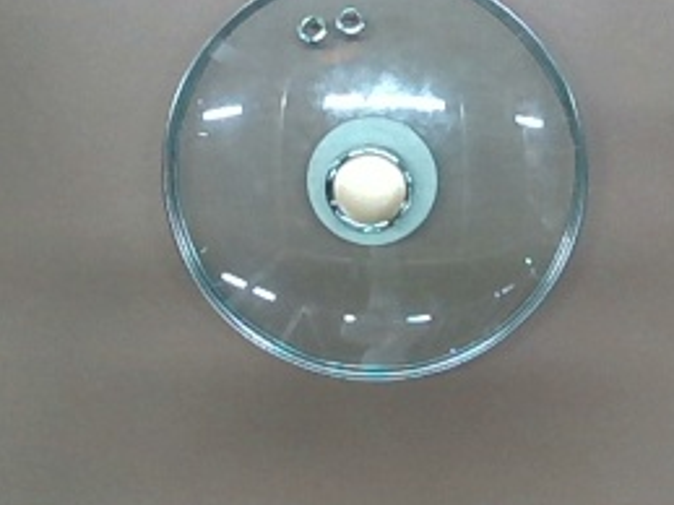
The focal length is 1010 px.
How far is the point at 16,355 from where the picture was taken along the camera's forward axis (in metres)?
0.611

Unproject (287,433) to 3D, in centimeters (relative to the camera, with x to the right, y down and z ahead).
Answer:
(-2.8, 10.5, 61.0)

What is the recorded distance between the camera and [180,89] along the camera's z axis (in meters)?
0.569

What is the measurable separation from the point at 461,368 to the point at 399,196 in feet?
0.428

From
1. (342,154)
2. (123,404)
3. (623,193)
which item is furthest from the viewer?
(123,404)

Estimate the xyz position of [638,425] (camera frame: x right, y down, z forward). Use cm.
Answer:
(17.9, 10.2, 59.5)

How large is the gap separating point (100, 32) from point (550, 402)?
0.335 meters

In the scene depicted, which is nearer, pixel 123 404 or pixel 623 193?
pixel 623 193

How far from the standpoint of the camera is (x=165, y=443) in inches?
24.26

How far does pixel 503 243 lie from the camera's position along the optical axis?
1.891ft

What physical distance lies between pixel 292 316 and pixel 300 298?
0.039ft

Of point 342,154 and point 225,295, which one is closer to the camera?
point 342,154

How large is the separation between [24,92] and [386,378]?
0.262 meters

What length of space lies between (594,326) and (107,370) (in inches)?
11.23

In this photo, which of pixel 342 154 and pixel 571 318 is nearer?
pixel 342 154

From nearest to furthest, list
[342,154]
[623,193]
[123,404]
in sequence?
[342,154]
[623,193]
[123,404]

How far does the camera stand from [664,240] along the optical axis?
1.872ft

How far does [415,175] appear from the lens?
0.538m

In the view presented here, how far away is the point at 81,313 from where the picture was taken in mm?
603

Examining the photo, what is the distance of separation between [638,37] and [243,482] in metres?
0.347

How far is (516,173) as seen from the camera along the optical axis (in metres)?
0.567

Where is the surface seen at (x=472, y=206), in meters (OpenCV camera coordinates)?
(0.078, -0.026, 0.573)

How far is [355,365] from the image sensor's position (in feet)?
1.954
